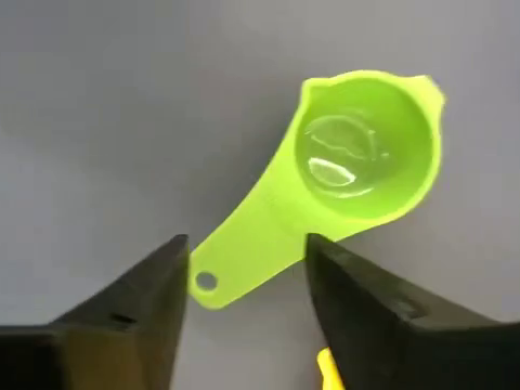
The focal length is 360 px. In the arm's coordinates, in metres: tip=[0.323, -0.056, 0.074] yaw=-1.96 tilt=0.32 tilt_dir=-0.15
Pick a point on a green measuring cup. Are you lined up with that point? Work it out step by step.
Green measuring cup: pixel (338, 193)
Spot straight below the gripper: (251, 229)
Error right in the picture ≈ 0.043 m
Error up in the picture ≈ 0.017 m
Picture right, in the arm's axes = (cos(yaw), sin(yaw)) = (cos(-1.96), sin(-1.96)) = (-0.379, -0.925)
Picture up, in the arm's axes = (-sin(yaw), cos(yaw)) = (0.925, -0.379)
Move = error right × picture right + error up × picture up = 0.043 × (-0.379, -0.925) + 0.017 × (0.925, -0.379) = (-0.001, -0.046) m
Target = tip + move = (0.323, -0.056) + (-0.001, -0.046) = (0.322, -0.102) m
Distance to move = √((-0.001)² + (-0.046)²) = 0.046 m
Lined up (within 0.02 m)? 0.046 ≥ 0.02, so no
